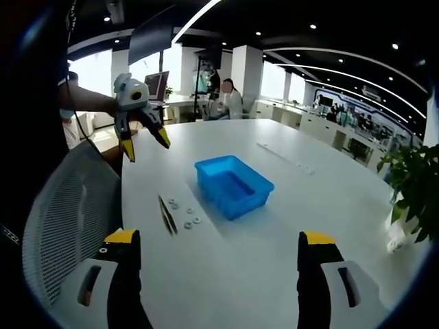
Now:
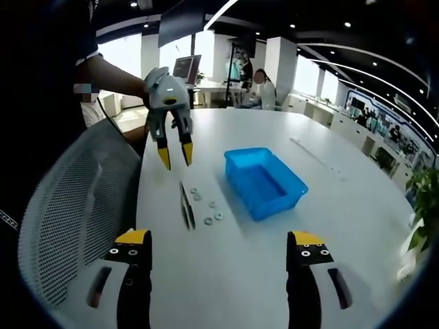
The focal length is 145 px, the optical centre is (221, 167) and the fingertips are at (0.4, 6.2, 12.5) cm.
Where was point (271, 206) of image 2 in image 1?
[242, 206]
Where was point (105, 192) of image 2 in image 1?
[92, 209]
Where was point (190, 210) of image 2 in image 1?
[170, 218]
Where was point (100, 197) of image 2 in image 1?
[89, 214]
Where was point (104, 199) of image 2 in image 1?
[93, 216]
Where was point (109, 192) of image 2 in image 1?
[96, 209]
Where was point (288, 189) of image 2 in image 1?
[256, 189]
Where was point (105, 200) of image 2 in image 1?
[94, 217]
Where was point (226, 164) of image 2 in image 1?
[197, 174]
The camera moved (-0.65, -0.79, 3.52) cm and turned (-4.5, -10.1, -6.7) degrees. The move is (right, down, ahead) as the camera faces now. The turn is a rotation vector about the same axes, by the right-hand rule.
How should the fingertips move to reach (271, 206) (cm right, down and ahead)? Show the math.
Same point in image 1: (242, 206)
Lens distortion: small
Without the rotation = (242, 206) rotated by (4.5, 10.1, 6.7) degrees = (264, 199)
Disparity in x = 264 - 271 = -7 px, too small to triangulate
Depth by eye ≈ 22.0 cm
Right of the camera ≈ 8.1 cm
Down from the camera ≈ 6.4 cm
From the fingertips = (right, down, depth) - fingertips = (8.1, 6.4, 22.0) - (0.4, 6.2, 12.5) = (7.7, 0.2, 9.5) cm
Between the fingers? no
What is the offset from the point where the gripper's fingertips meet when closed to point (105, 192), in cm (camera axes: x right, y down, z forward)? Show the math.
Same point in image 1: (92, 209)
Lens distortion: too large to triangulate
Depth by eye ≈ 20.8 cm
Right of the camera ≈ -22.1 cm
Down from the camera ≈ 4.7 cm
From the fingertips = (right, down, depth) - fingertips = (-22.1, 4.7, 20.8) - (0.4, 6.2, 12.5) = (-22.5, -1.5, 8.3) cm
Between the fingers? no
